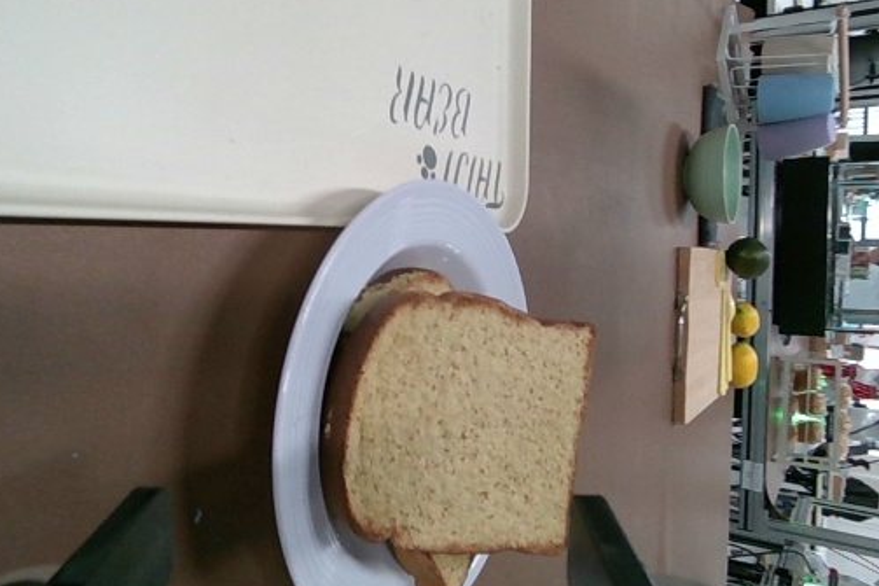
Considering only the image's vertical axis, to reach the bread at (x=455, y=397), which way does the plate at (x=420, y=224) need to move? down
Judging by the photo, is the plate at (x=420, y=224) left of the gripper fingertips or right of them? right
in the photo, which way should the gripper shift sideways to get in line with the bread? right
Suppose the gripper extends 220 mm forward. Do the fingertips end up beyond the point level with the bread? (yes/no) yes
